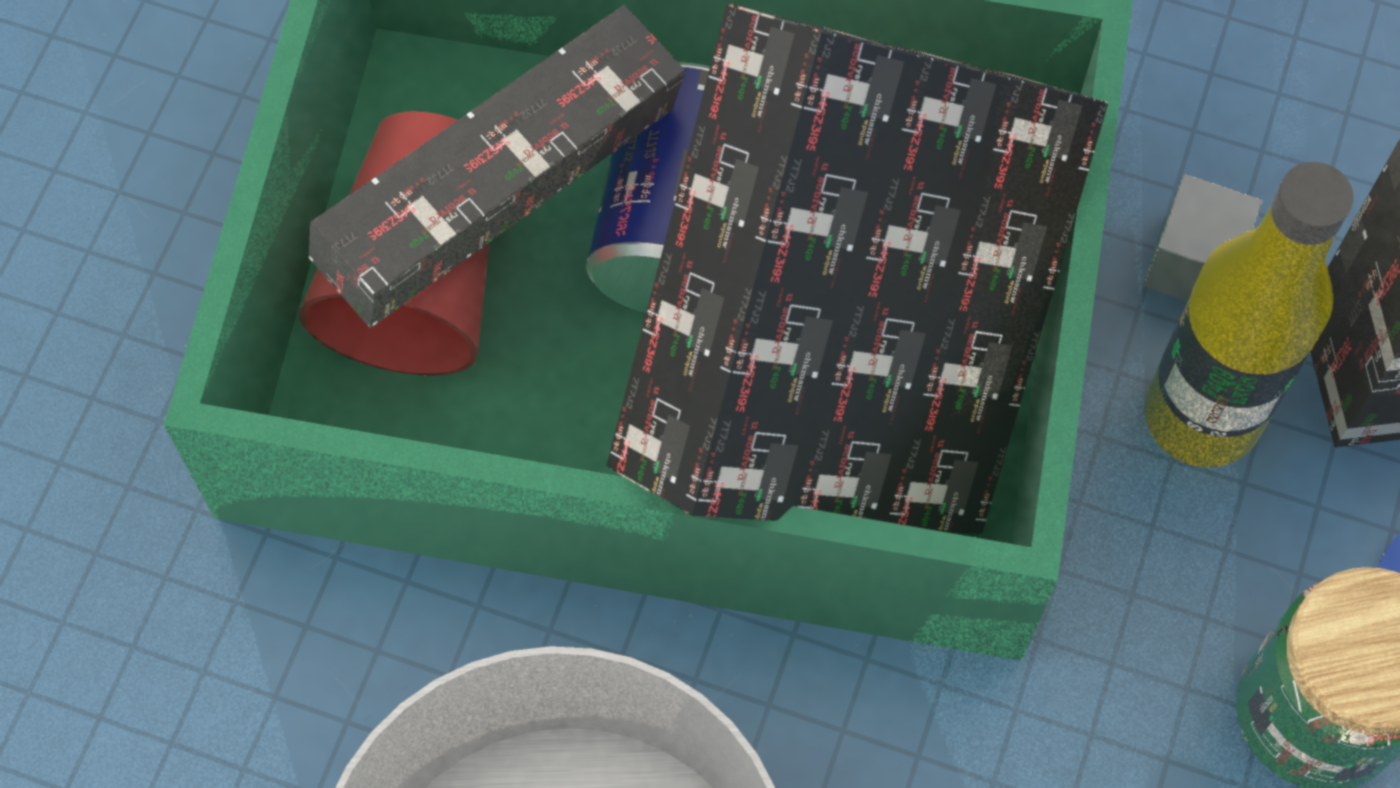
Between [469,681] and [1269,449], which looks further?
[1269,449]

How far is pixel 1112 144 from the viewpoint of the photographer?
43.07 inches

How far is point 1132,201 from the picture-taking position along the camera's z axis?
1218 mm

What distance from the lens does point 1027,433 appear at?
1154 mm

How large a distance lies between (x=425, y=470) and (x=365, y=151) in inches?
10.24

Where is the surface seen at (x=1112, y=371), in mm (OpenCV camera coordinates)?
(209, -11, 1179)

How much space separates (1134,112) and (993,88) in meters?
0.244

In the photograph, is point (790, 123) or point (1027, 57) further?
point (1027, 57)

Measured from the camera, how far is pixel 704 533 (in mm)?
1036

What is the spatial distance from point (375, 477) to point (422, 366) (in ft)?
0.434

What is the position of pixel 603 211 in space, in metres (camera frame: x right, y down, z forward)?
(-0.048, -0.090, 1.149)

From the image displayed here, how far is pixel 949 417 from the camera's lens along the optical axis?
106.5 centimetres

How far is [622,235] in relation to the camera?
1.128m

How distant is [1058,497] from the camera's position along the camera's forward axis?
1.024 metres

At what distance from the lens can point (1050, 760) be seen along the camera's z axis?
3.607 feet

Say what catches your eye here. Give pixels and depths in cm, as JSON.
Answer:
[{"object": "box", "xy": [494, 165], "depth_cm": 107.8}]

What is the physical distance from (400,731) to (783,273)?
25.7 centimetres

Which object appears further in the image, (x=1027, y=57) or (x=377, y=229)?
(x=1027, y=57)
